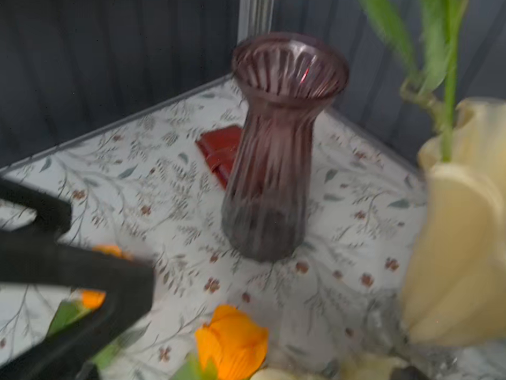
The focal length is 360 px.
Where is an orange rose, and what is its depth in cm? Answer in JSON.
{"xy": [229, 341], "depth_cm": 30.3}
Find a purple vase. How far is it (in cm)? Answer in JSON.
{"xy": [290, 72], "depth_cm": 32.2}
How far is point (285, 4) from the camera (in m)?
0.635
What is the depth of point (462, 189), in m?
0.202
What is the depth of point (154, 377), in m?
0.332
